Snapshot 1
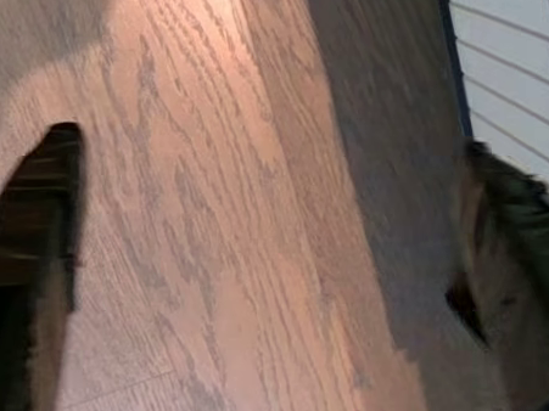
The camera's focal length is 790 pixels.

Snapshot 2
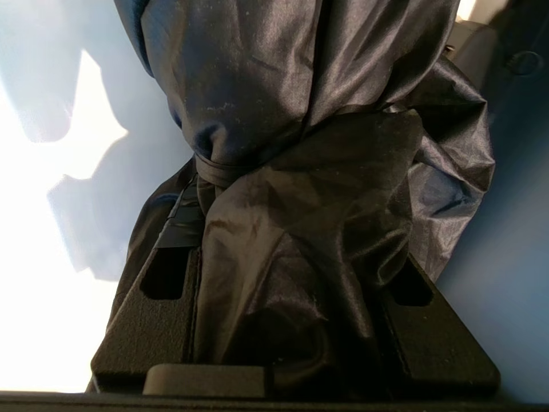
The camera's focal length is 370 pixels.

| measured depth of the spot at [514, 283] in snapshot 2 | 41.9 centimetres. |
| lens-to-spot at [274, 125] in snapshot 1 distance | 55.1 centimetres. |
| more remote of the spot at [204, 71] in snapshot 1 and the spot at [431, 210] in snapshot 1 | The spot at [431, 210] in snapshot 1. |
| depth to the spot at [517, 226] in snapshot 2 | 40.1 centimetres. |
